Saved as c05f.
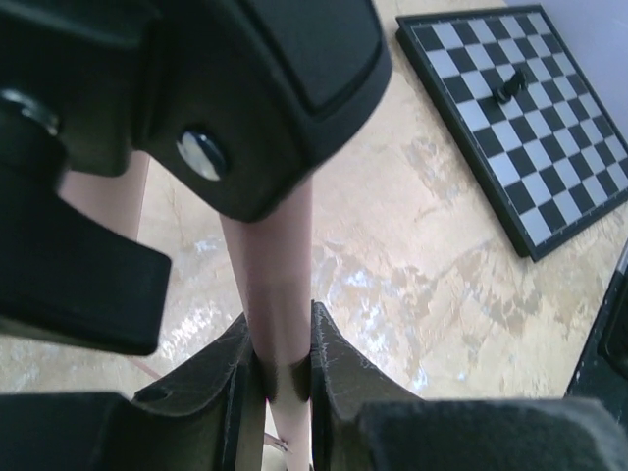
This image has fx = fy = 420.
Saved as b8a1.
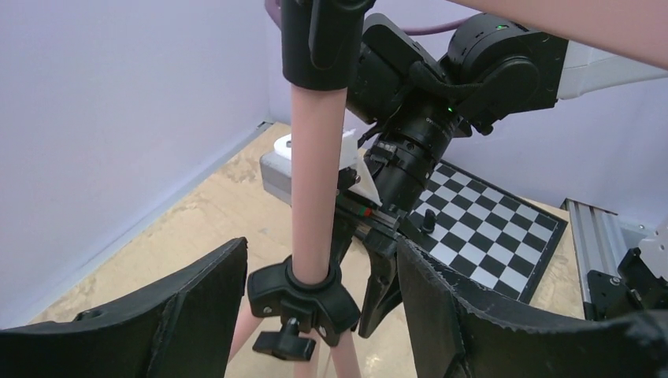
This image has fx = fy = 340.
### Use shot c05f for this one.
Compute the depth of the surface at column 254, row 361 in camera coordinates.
9.8 cm

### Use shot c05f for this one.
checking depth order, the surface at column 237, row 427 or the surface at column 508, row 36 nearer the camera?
the surface at column 237, row 427

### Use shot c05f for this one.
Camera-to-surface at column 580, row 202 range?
51.6 cm

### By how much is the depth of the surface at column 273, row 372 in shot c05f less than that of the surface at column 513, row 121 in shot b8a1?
56.8 cm

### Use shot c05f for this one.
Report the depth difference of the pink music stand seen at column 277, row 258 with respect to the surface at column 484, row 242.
-37.8 cm

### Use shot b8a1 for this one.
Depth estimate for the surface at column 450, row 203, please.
65.6 cm

